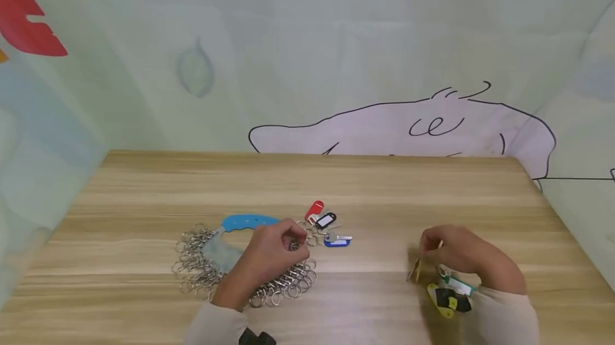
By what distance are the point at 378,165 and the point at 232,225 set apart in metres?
0.359

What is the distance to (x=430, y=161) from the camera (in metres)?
0.657

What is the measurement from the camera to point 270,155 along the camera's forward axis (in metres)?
0.624

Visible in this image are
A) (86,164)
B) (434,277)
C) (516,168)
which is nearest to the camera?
(434,277)

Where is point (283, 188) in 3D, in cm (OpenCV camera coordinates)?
(-5.1, 3.8, 58.1)

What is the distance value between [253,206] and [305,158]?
0.179 meters

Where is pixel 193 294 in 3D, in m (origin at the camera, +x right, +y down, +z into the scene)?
(-0.182, 0.216, 0.439)

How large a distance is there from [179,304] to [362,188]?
0.406 meters

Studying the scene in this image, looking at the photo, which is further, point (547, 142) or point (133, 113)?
point (547, 142)

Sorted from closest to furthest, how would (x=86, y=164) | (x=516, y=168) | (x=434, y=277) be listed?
1. (x=434, y=277)
2. (x=86, y=164)
3. (x=516, y=168)

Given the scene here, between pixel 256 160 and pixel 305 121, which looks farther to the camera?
pixel 256 160

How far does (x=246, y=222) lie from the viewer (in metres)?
0.519

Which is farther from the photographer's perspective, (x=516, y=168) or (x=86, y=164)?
(x=516, y=168)

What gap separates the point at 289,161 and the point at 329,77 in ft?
0.791

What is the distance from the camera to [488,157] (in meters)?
0.670

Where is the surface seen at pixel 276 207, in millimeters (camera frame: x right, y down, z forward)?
(-62, 78, 544)

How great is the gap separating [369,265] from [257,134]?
37.0 cm

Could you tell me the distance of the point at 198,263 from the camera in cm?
46.6

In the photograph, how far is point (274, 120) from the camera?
1.828 feet

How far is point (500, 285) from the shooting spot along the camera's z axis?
1.099 ft

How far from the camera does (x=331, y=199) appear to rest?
22.58 inches

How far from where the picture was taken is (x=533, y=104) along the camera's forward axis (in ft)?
1.793

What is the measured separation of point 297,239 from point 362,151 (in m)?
0.298
